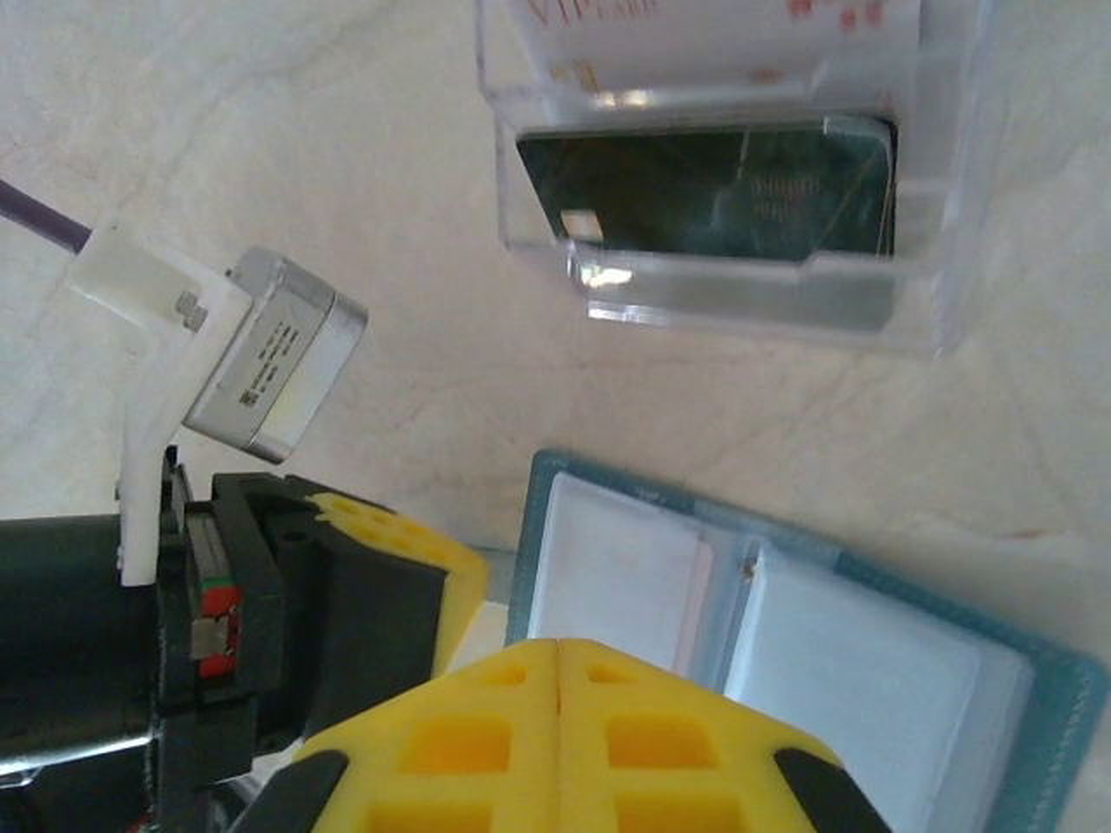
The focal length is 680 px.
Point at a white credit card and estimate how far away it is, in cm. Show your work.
Location: (587, 44)
Edges: (525, 45), (917, 45)
Span in pixels = 917 − 525 = 392 px
True span ≈ 8.2 cm
Distance = focal length × true span ÷ span in pixels = 680 × 8.2 ÷ 392 = 14.2 cm
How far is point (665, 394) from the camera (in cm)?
20.4
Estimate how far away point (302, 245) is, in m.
0.29
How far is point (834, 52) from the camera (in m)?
0.12
